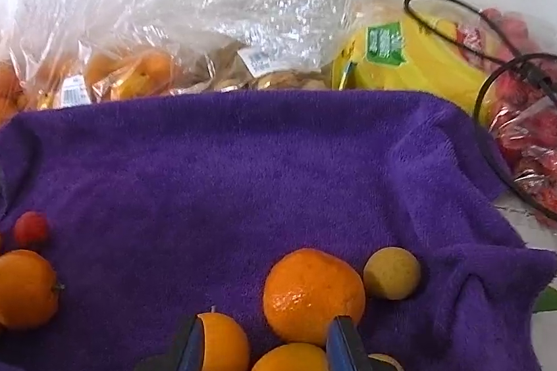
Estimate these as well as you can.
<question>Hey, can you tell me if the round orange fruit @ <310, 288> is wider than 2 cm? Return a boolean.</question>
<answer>True</answer>
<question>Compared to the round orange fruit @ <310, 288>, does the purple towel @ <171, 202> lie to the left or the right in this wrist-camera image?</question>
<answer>Left</answer>
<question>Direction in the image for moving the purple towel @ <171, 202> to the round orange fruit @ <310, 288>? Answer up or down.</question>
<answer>Down</answer>
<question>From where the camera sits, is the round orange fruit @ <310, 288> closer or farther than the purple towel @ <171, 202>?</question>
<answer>Closer</answer>
